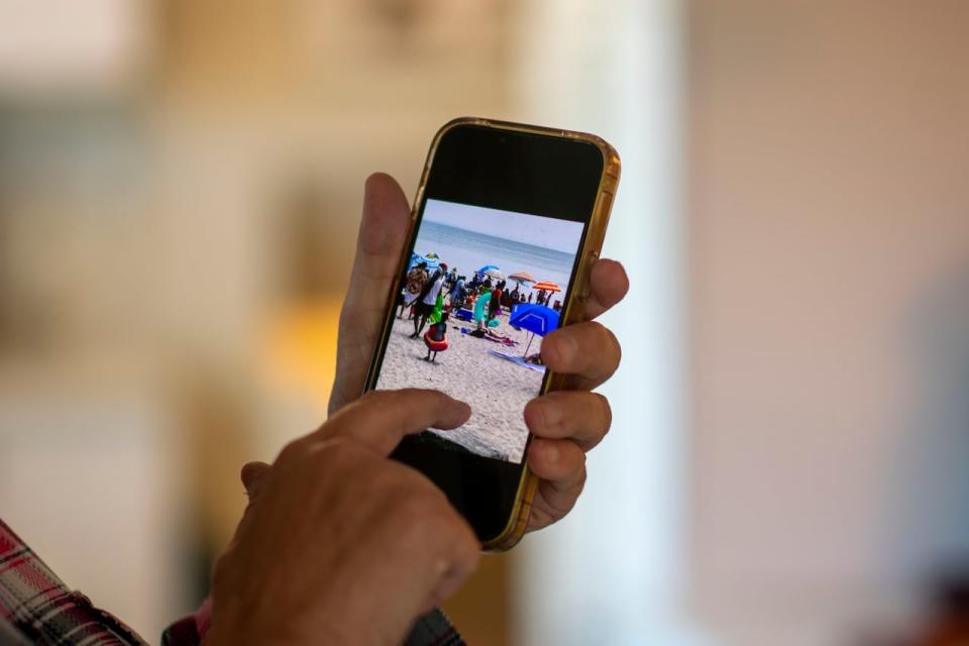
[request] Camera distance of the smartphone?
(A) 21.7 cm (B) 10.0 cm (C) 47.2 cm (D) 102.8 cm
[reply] C
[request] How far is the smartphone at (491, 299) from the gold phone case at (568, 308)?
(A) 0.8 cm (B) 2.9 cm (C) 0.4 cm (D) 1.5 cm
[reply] B
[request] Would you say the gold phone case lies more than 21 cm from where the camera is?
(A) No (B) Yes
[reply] B
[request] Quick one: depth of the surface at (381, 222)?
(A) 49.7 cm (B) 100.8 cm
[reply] A
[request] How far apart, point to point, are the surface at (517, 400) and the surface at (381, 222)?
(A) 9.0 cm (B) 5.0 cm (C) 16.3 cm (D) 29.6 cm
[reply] A
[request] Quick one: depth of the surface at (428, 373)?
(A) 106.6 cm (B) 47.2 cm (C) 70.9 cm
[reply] B
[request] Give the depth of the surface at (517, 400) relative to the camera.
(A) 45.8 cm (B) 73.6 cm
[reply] A
